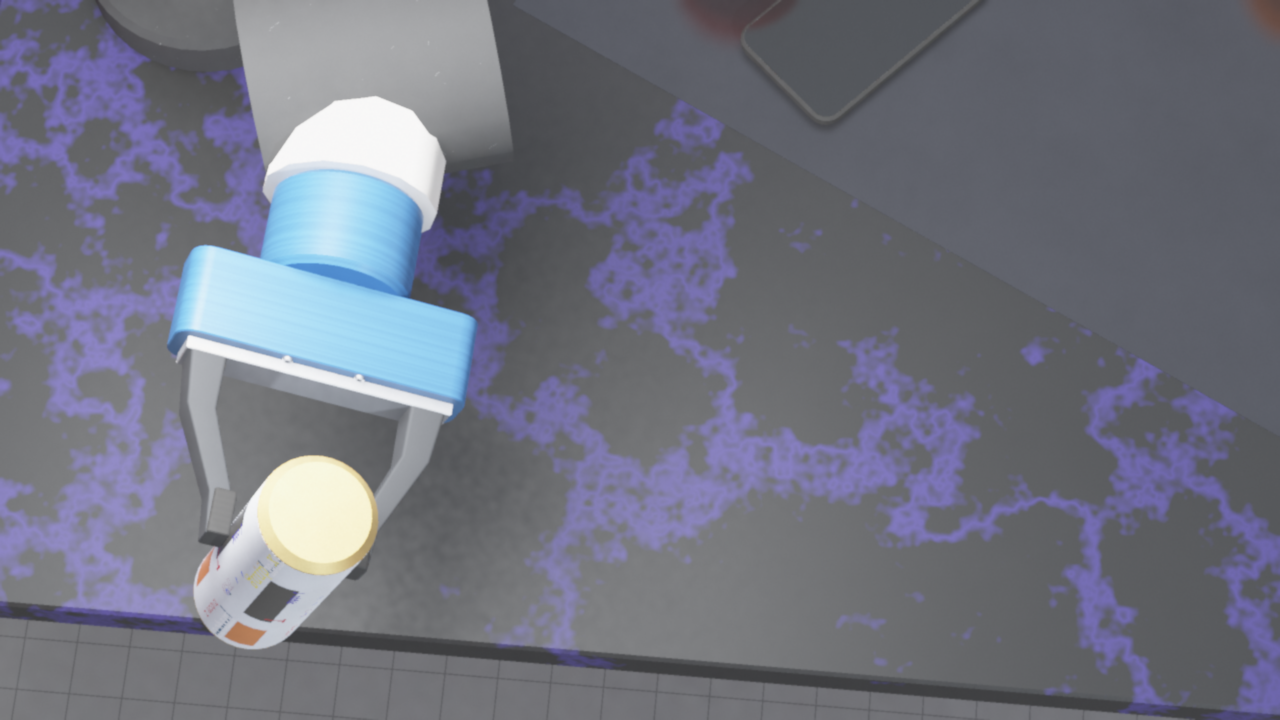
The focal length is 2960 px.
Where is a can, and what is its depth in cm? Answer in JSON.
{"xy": [286, 552], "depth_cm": 124.9}
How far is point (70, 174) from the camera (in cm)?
164.1
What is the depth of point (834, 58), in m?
1.653
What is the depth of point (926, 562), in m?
1.561
